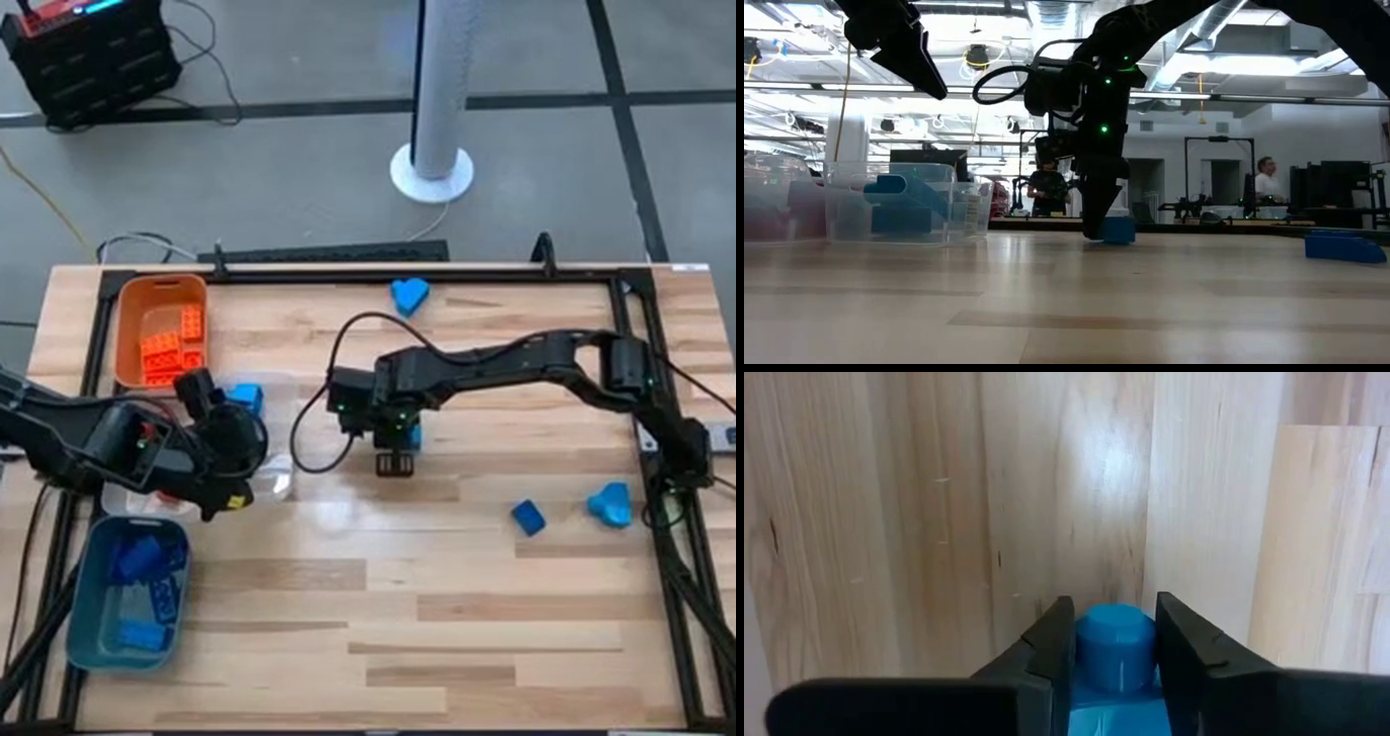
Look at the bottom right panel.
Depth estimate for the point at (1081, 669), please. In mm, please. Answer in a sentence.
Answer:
The distance from the camera to the point at (1081, 669) is 93 mm.
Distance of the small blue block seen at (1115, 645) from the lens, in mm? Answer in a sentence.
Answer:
The range from the camera to the small blue block seen at (1115, 645) is 87 mm.
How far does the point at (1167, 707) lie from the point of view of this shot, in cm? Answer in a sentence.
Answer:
Measured from the camera, the point at (1167, 707) is 8.3 cm away.
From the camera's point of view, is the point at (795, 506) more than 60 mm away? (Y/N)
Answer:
Y
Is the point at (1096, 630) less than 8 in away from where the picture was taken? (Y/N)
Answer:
Y
